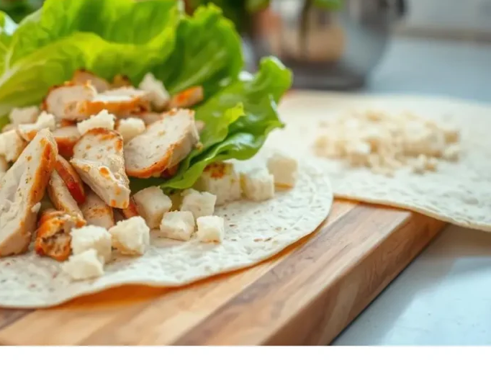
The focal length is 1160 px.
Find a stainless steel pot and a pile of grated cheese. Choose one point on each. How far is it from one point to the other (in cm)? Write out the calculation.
Stainless steel pot: pixel (338, 29), depth ≈ 105.7 cm
Pile of grated cheese: pixel (388, 141), depth ≈ 85.7 cm
Difference across the image ≈ 9.8 cm
Depth difference = 105.7 - 85.7 = 20.0 cm
Distance = sqrt(difference across the image^2 + depth difference^2) = sqrt(9.8^2 + 20.0^2) = 22.3 cm
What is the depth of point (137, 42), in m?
0.858
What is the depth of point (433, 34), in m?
1.306
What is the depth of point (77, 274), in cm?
68.6
